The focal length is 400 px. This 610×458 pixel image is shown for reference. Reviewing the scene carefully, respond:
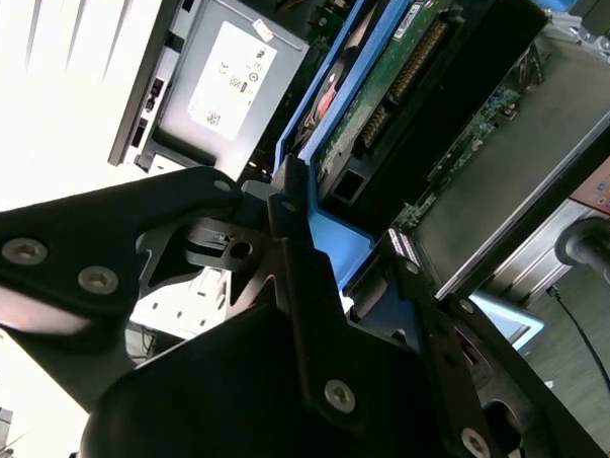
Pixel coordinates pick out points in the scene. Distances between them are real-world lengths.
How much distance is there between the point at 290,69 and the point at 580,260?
1.738ft

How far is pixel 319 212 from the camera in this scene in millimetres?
124

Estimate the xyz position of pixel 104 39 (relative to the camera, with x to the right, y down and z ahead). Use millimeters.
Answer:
(-215, -203, 422)

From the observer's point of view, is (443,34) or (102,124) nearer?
(443,34)

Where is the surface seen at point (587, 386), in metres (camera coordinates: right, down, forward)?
(1.526, 0.852, 2.162)

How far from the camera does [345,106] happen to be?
0.476 feet

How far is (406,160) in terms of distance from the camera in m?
0.12

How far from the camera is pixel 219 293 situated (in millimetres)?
597

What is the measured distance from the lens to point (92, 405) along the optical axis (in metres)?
0.06

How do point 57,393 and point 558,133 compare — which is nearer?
point 57,393

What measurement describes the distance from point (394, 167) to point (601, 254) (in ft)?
1.90

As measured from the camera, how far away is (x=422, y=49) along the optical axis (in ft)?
0.36

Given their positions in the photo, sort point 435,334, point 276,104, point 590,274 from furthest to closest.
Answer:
point 590,274 → point 276,104 → point 435,334

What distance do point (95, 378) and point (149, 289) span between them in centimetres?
3.1

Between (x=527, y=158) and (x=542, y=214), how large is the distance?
0.07 m

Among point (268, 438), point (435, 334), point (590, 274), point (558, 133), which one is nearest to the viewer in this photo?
point (268, 438)

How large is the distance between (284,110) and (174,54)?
0.18 metres

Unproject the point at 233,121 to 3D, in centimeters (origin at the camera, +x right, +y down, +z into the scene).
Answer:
(-5.8, -8.6, 32.0)

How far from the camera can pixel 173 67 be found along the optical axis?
288 millimetres

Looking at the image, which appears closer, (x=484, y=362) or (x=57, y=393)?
(x=57, y=393)

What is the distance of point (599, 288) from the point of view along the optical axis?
5.873 feet

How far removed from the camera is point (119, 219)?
81 millimetres

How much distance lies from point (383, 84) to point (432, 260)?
1.225 feet
